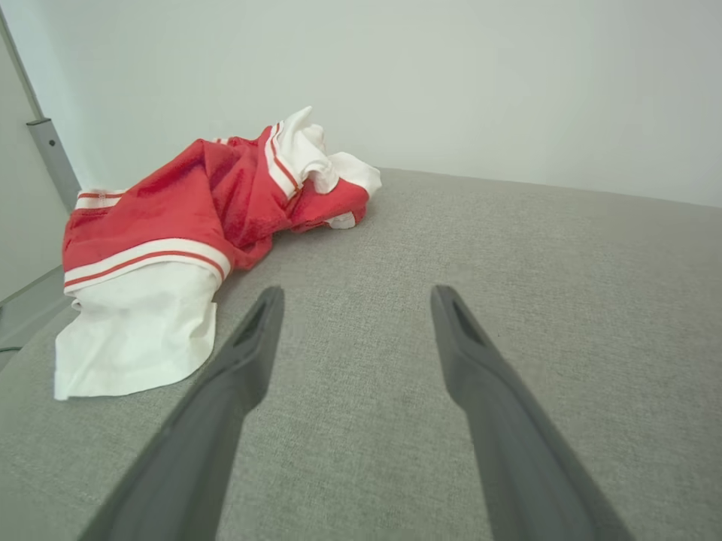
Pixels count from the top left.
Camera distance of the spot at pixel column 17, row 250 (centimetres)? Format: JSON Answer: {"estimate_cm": 68}
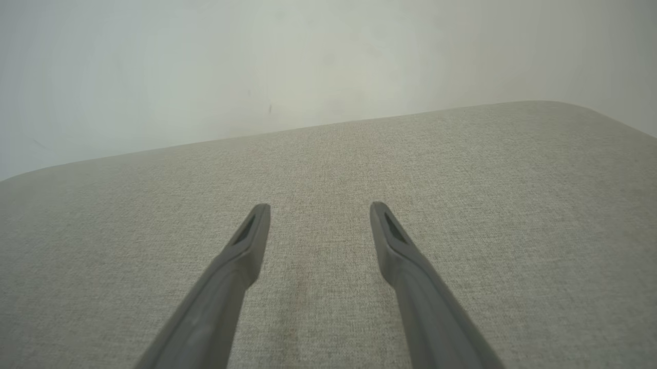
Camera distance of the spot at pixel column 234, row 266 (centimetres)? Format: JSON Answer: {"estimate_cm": 8}
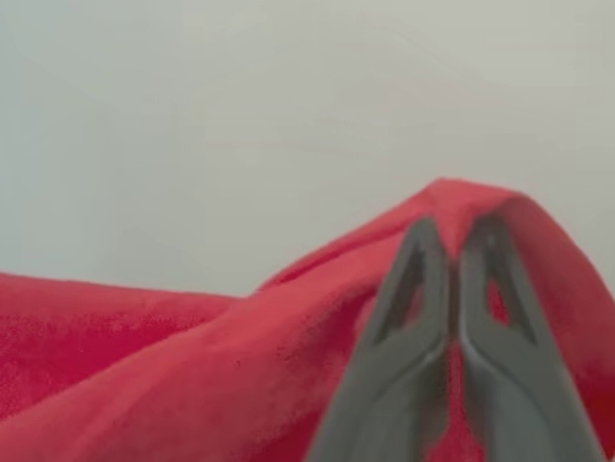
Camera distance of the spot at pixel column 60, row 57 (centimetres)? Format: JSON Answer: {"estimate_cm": 64}
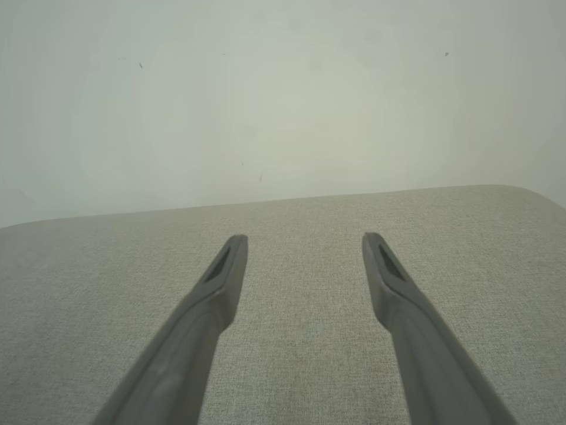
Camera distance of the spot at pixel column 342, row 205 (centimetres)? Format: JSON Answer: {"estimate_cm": 43}
